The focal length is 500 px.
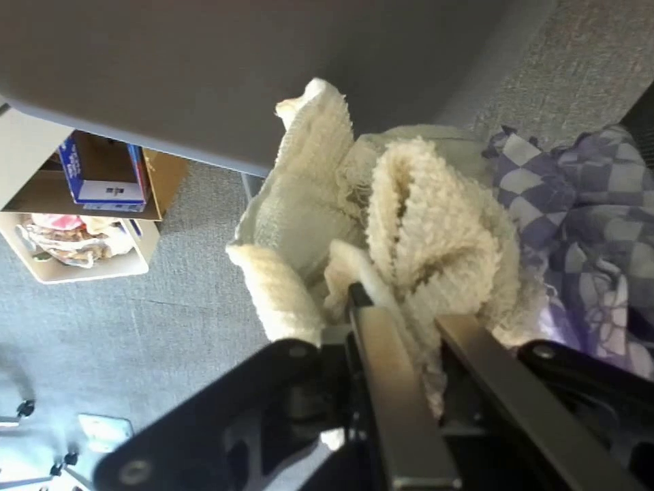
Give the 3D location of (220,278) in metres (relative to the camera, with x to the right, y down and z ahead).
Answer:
(-0.374, 0.116, 1.728)

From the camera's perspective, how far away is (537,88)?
1217 millimetres

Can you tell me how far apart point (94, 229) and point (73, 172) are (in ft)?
1.06

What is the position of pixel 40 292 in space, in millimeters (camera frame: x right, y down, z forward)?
(-1094, 179, 1844)

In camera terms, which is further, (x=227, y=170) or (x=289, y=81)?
(x=227, y=170)

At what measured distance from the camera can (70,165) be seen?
1.16m

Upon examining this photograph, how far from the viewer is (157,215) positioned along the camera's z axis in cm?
126.9

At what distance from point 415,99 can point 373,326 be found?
37.8cm

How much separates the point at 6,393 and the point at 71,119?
239.5 centimetres

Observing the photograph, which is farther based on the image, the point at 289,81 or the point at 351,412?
the point at 289,81

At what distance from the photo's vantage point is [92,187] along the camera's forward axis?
1206 millimetres

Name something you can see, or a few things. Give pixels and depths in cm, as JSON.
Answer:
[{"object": "towel", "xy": [436, 224], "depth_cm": 14.8}]

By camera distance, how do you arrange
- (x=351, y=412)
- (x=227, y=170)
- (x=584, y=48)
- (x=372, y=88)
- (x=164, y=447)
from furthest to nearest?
(x=227, y=170)
(x=584, y=48)
(x=372, y=88)
(x=351, y=412)
(x=164, y=447)

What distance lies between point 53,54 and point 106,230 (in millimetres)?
1089

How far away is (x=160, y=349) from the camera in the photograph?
2018mm

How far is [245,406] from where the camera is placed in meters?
0.10

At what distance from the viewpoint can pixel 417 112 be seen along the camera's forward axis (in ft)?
1.55

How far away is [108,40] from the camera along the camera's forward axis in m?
0.45
